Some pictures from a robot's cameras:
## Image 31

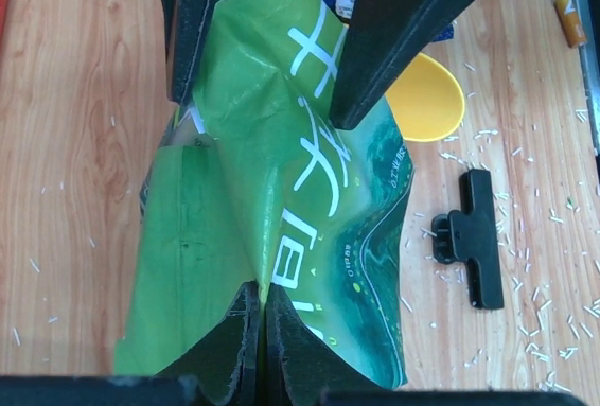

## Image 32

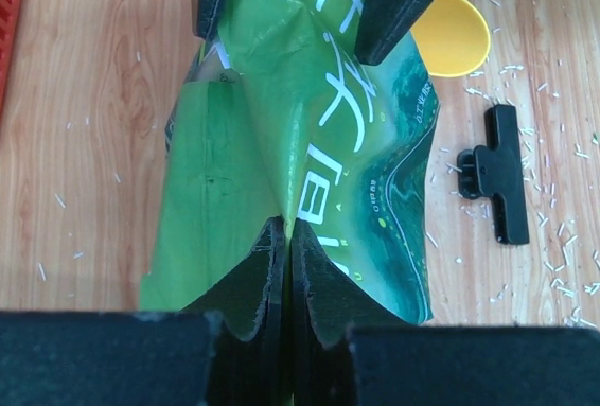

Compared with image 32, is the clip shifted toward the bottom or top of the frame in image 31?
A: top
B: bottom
B
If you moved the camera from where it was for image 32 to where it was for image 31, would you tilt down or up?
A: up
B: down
A
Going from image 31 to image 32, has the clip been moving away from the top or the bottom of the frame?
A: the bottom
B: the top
A
